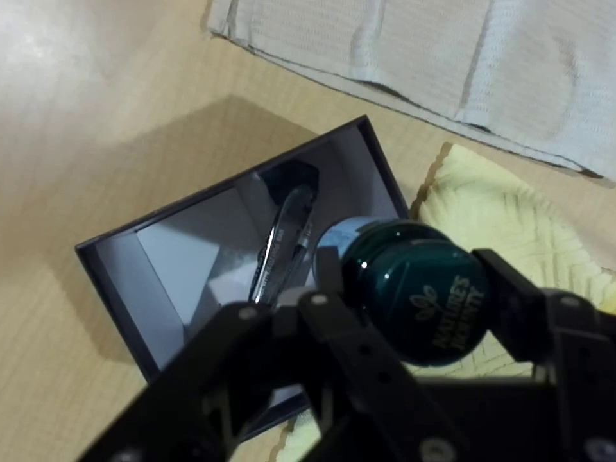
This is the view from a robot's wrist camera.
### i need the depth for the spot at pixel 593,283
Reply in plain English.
From the lens, the spot at pixel 593,283 is about 13 inches away.

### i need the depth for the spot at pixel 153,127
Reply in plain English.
From the lens, the spot at pixel 153,127 is about 13 inches away.

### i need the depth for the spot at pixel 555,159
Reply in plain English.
From the lens, the spot at pixel 555,159 is about 14 inches away.

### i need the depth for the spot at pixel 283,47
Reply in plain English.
From the lens, the spot at pixel 283,47 is about 13 inches away.

